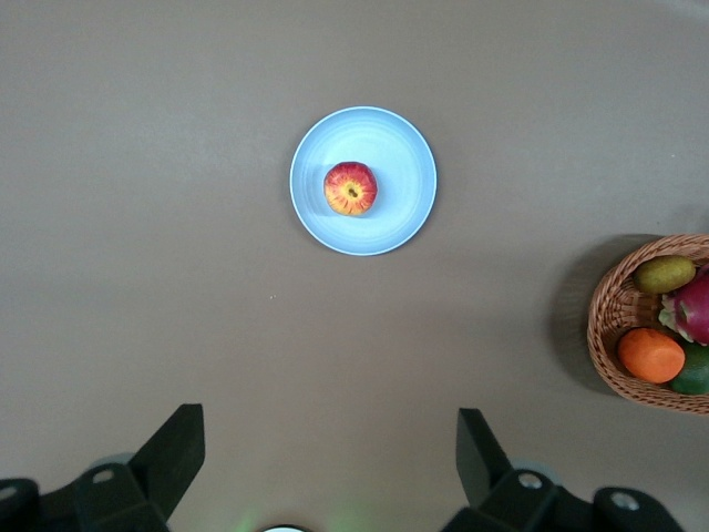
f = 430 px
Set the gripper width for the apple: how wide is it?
Approx. 2.7 inches.

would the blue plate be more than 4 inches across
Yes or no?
Yes.

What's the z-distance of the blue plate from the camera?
Approx. 23.1 inches.

